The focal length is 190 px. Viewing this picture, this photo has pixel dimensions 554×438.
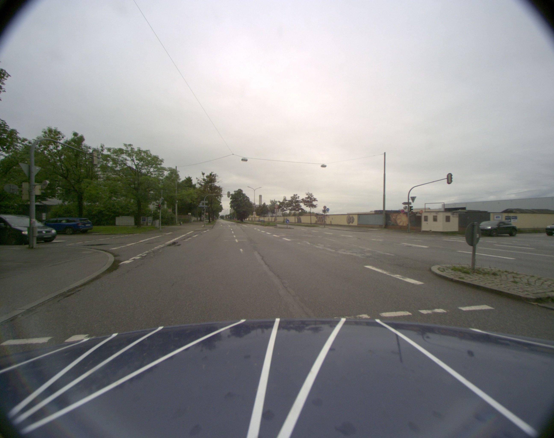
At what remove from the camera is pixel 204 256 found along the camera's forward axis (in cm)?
860

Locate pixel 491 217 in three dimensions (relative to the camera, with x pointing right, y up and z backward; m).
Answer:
(26.62, 0.40, -24.29)

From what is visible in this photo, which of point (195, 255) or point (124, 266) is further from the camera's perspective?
point (195, 255)

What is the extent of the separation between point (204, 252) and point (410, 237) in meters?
17.8

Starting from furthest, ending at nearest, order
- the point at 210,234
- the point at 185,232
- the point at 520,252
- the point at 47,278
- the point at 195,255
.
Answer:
the point at 185,232 → the point at 210,234 → the point at 520,252 → the point at 195,255 → the point at 47,278

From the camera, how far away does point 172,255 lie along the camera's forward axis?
8916 mm

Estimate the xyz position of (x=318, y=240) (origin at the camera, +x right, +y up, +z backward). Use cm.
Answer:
(281, -133, -1362)

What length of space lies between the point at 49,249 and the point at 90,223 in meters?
13.0

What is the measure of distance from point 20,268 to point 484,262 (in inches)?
614

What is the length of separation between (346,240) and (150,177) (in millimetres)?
25050

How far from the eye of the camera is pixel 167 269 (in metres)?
6.35

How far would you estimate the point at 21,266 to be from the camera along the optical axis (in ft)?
20.7

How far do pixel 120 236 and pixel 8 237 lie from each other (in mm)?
7054

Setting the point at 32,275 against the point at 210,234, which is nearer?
the point at 32,275

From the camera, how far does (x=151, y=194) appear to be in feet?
85.7

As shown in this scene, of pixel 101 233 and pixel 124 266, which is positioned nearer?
pixel 124 266

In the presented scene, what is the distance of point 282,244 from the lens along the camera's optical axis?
11.8 meters

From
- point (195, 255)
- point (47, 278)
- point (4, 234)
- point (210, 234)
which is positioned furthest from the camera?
point (210, 234)

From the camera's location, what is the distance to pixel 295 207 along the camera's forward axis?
154ft

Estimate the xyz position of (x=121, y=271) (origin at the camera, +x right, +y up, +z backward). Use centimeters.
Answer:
(-502, -161, -625)

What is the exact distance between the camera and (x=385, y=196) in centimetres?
2889

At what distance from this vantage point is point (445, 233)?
2233 centimetres

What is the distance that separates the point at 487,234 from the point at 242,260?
2571 cm
